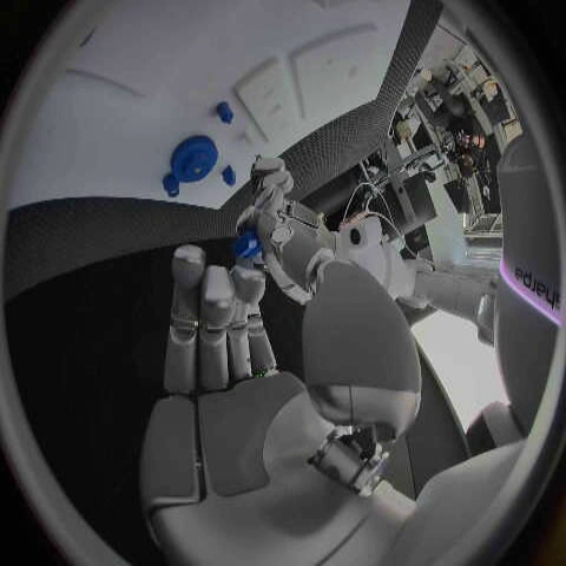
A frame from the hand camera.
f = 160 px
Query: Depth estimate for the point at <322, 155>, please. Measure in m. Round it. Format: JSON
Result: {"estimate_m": 0.35}
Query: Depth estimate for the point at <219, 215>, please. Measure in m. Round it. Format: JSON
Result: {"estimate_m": 0.38}
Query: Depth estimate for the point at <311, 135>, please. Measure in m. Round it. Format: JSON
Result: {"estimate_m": 0.26}
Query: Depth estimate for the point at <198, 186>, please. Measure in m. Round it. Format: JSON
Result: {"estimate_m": 0.23}
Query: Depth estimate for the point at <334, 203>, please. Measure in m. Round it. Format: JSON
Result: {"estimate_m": 1.32}
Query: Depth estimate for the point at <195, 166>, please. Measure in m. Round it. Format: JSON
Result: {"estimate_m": 0.16}
